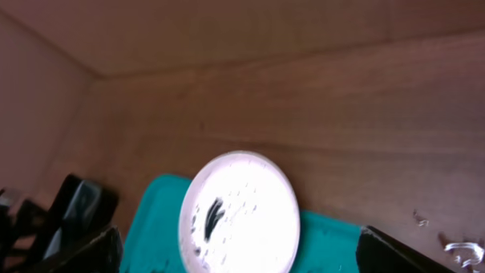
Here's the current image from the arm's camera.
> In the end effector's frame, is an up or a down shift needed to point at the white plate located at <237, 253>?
down
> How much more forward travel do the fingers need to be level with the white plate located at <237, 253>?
0.177m
